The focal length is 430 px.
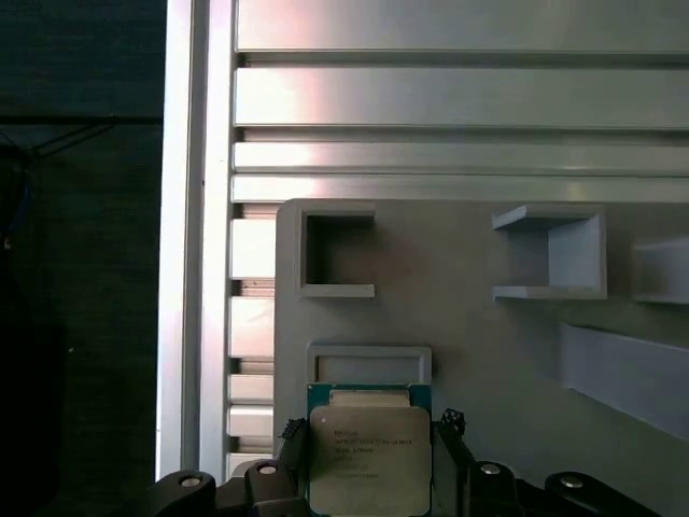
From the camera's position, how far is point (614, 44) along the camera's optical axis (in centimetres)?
21.9

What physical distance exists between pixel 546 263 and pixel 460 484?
131 millimetres

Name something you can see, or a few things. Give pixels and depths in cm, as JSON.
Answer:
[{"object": "grey fixture", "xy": [484, 357], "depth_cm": 20.8}, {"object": "cpu", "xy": [368, 458], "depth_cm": 14.9}]

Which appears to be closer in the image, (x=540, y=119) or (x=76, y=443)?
(x=540, y=119)

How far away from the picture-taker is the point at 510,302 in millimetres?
209

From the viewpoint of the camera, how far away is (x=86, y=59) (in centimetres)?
109.8

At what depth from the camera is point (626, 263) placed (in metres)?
0.209

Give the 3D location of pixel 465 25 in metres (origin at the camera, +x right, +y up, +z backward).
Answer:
(0.064, 0.125, -0.221)

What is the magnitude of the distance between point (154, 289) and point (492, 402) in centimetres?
100.9

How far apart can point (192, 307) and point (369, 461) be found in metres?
0.123

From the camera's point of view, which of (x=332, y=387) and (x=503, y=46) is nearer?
(x=332, y=387)

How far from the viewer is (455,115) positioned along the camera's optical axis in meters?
0.219

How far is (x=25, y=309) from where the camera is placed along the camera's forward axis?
1055 millimetres

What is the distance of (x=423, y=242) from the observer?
21.1 cm

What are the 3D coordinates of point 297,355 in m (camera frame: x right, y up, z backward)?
(-0.022, -0.045, -0.209)

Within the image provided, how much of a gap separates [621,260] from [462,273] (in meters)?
0.079

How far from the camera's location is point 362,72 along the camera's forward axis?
22.1 centimetres
